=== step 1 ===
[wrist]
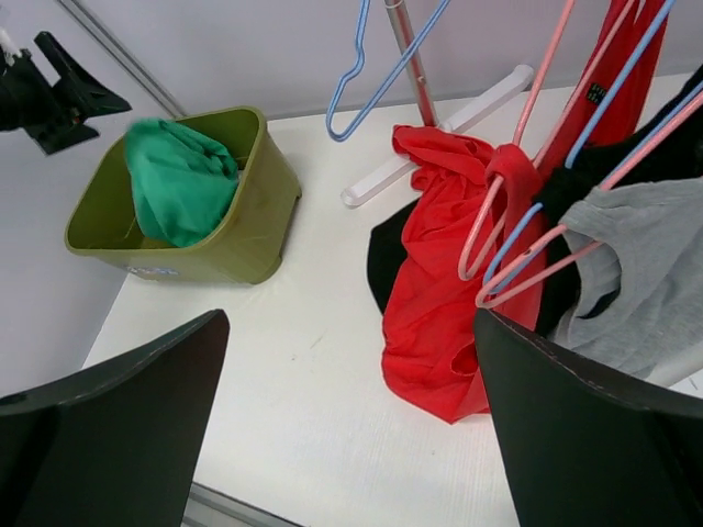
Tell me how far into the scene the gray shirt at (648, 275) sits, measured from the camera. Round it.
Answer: The camera is separated from the gray shirt at (648, 275) by 0.32 m.
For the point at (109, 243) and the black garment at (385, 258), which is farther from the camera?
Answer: In terms of distance to the camera, between the point at (109, 243) and the black garment at (385, 258) the larger belongs to the point at (109, 243).
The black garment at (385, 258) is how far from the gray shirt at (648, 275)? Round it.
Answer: The gray shirt at (648, 275) and the black garment at (385, 258) sit about 0.38 m from each other.
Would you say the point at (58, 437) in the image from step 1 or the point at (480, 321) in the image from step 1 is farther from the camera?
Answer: Of the point at (58, 437) in the image from step 1 and the point at (480, 321) in the image from step 1, the one farther from the camera is the point at (480, 321) in the image from step 1.
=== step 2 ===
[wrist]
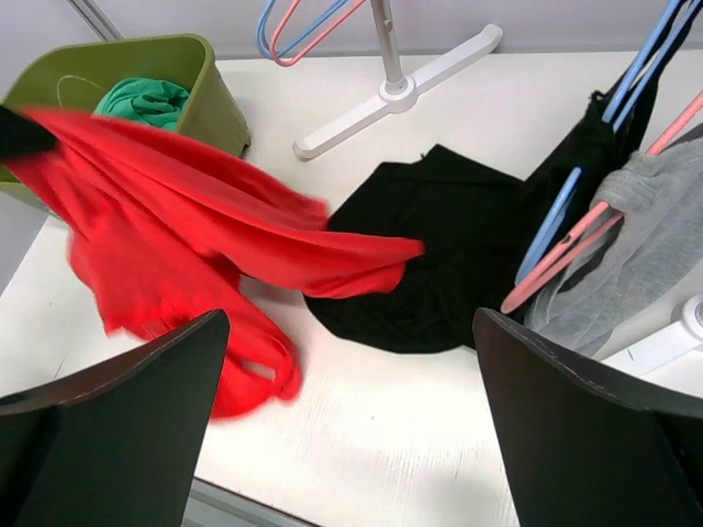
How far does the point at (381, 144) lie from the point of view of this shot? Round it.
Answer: Along the camera's viewing axis, the point at (381, 144) is 0.66 m out.
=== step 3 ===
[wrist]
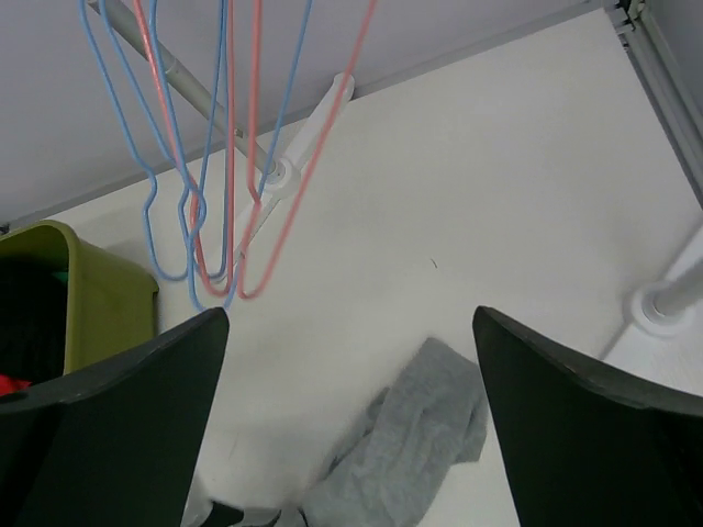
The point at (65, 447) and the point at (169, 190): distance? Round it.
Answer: Going straight from the point at (65, 447) to the point at (169, 190) covers 0.74 m.
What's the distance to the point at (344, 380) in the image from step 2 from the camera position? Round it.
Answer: The point at (344, 380) in the image from step 2 appears at a camera distance of 0.52 m.
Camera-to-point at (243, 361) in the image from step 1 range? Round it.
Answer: The image puts the point at (243, 361) in the image from step 1 at a depth of 0.68 m.
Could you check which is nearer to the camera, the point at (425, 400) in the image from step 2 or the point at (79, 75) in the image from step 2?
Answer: Looking at the point at (425, 400) in the image from step 2 and the point at (79, 75) in the image from step 2, the camera sits closer to the point at (425, 400) in the image from step 2.
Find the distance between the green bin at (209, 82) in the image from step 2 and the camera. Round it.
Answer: In camera coordinates, the green bin at (209, 82) in the image from step 2 has a depth of 0.59 m.
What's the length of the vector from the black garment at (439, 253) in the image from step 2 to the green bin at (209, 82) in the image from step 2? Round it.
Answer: Measured in 3D, the distance from the black garment at (439, 253) in the image from step 2 to the green bin at (209, 82) in the image from step 2 is 0.39 m.
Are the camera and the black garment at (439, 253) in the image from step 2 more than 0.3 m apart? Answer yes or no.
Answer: yes
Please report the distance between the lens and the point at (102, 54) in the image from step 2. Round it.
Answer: From the lens, the point at (102, 54) in the image from step 2 is about 0.70 m away.
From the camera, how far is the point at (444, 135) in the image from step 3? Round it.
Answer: Judging by eye, the point at (444, 135) in the image from step 3 is 0.59 m from the camera.
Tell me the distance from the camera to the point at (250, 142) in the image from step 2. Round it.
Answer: The scene depth at the point at (250, 142) in the image from step 2 is 0.74 m.
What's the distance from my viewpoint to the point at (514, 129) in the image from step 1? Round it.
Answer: The camera's distance to the point at (514, 129) in the image from step 1 comes out to 0.68 m.
